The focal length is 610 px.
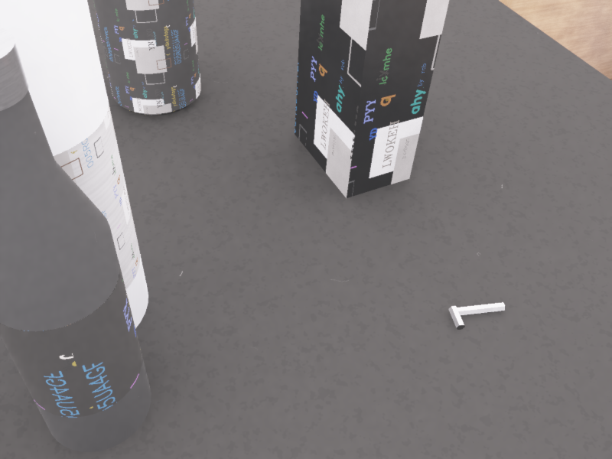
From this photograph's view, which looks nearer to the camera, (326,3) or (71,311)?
(71,311)

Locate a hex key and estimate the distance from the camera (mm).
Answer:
[473,310], 419 mm

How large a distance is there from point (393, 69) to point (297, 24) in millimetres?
323

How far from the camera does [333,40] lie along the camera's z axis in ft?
1.452

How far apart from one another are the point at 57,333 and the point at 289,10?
1.898ft

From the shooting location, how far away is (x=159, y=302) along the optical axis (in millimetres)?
416

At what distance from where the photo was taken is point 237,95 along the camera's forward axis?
0.603 m

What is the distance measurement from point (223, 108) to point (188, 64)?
0.055 meters

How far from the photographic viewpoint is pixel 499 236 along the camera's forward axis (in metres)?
0.479

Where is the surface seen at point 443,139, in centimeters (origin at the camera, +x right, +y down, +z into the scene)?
(12.8, -8.4, 56.7)

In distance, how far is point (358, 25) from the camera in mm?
406

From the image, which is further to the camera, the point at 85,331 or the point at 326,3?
the point at 326,3

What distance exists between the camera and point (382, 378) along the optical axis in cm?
38.3

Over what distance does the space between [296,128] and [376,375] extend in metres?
0.256

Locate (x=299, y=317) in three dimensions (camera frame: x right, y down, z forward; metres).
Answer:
(-0.004, 0.060, 0.413)

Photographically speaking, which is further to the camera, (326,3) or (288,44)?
(288,44)

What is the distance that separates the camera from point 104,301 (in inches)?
10.67

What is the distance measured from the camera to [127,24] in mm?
501
